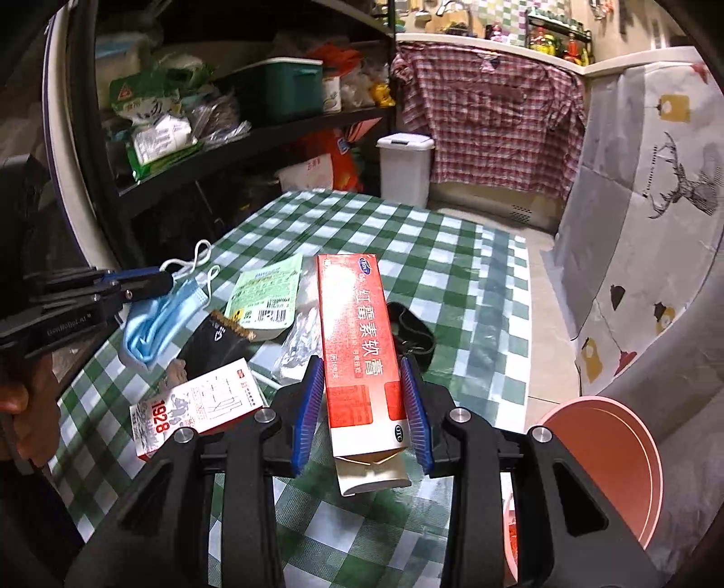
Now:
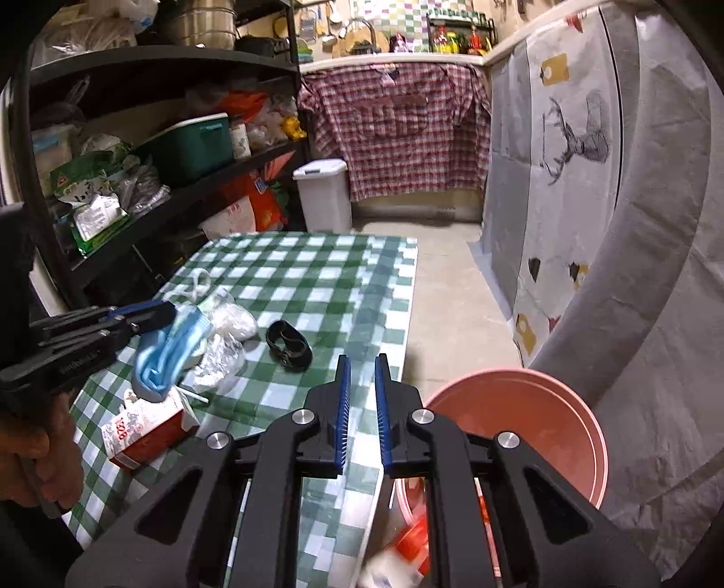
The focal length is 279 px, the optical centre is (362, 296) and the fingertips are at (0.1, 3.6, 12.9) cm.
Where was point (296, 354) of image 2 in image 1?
[424, 350]
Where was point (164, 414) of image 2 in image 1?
[231, 407]
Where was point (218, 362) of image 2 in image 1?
[312, 346]
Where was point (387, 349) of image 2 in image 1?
[512, 360]
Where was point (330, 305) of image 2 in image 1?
[447, 295]
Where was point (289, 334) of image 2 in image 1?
[411, 322]
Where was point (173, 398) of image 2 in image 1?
[247, 386]
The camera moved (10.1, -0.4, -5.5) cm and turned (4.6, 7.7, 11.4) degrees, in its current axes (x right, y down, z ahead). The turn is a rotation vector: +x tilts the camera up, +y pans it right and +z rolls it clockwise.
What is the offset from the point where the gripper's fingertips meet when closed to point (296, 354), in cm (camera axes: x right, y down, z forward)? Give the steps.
In image 1: (424, 350)
Lens distortion: small
Corrected for the turn = (424, 350) rotated by (-4.6, -7.7, -11.4) degrees = (398, 362)
Shift in x = 398 − 296 = 102 px
Pixels from centre = 398 − 362 = 36 px
Depth = (focal length × move right − pixels from centre × move ahead) ÷ shift = (279 × 10.1 − 36 × (-5.5)) ÷ 102 = (2817.9 − (-198)) ÷ 102 = 3015.9 ÷ 102 = 29.6 cm
Right of the camera ≈ -7.2 cm
Down from the camera ≈ 6.3 cm
From the fingertips = (right, down, depth) − fingertips = (-7.2, 6.3, 29.6) − (0.1, 3.6, 12.9) = (-7.3, 2.7, 16.7) cm
Between the fingers? no
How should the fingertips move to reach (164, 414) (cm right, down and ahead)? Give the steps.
In image 1: (231, 407)
Lens distortion: too large to triangulate
Estimated depth ≈ 20.7 cm
Right of the camera ≈ -19.7 cm
Down from the camera ≈ 11.8 cm
From the fingertips = (right, down, depth) − fingertips = (-19.7, 11.8, 20.7) − (0.1, 3.6, 12.9) = (-19.8, 8.2, 7.8) cm
Between the fingers? no
